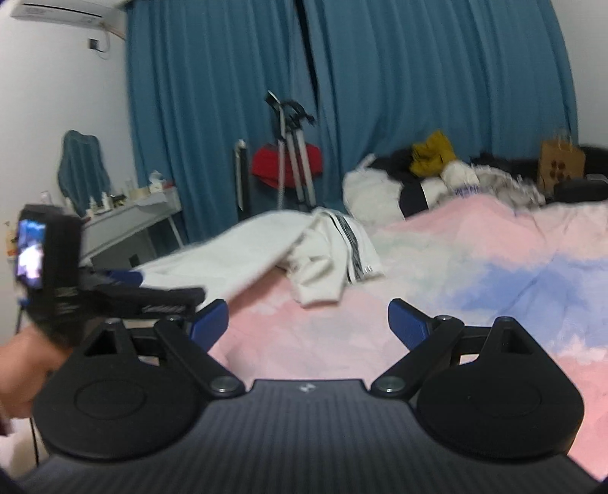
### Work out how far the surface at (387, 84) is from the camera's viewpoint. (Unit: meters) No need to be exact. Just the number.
1.4

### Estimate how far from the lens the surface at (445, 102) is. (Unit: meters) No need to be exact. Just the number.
1.4

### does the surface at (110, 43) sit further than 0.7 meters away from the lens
Yes.

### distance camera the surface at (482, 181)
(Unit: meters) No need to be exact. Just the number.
1.1

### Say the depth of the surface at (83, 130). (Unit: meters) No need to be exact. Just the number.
1.3

